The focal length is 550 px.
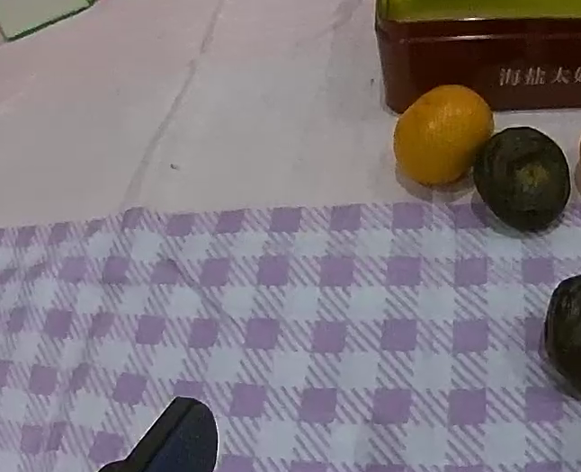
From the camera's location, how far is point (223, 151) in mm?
270

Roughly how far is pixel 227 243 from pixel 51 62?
0.263m

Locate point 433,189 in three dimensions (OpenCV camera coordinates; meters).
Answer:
(0.059, -0.020, 0.223)

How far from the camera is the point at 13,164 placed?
1.051ft

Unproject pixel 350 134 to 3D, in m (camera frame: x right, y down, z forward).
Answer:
(0.027, -0.047, 0.255)

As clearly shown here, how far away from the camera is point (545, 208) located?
18.8 centimetres

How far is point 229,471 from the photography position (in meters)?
0.178

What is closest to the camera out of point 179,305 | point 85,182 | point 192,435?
point 192,435

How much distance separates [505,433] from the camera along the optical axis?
0.159 metres

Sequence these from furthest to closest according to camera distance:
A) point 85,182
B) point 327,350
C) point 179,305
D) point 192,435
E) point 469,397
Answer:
1. point 85,182
2. point 179,305
3. point 327,350
4. point 469,397
5. point 192,435

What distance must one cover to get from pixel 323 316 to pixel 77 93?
24.5cm

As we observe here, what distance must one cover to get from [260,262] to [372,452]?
8.8cm

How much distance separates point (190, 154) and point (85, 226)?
64mm

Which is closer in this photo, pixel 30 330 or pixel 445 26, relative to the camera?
pixel 445 26

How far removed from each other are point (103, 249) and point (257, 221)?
3.03 inches

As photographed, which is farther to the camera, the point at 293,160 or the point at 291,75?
the point at 291,75

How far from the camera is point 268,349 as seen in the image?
201mm

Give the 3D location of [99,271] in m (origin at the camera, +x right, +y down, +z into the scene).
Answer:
(-0.089, 0.015, 0.245)

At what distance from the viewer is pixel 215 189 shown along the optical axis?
0.839 ft

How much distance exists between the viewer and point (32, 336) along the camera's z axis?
9.23 inches

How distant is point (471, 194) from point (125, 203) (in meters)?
0.164

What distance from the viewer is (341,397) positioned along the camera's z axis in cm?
18.3

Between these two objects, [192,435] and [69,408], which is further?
[69,408]
